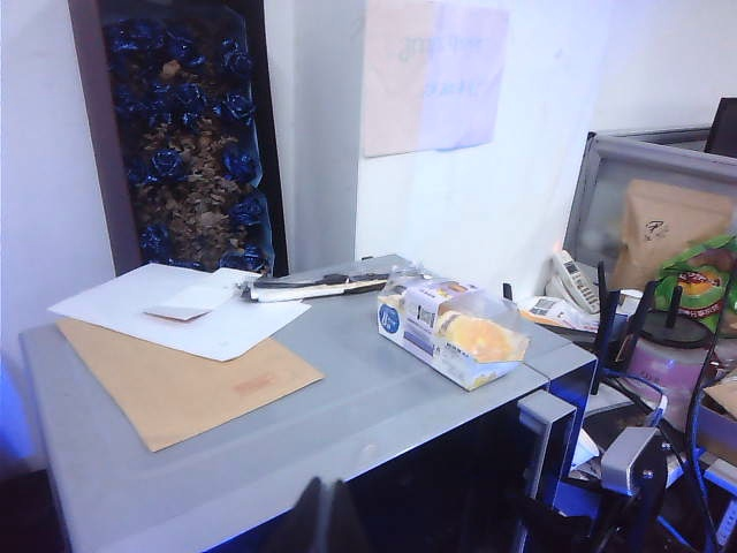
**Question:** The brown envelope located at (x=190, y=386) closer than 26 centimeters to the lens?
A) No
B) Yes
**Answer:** A

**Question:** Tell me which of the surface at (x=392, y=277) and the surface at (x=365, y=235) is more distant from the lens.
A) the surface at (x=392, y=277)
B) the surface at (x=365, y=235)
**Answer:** B

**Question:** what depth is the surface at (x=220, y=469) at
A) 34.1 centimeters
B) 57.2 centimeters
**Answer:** A

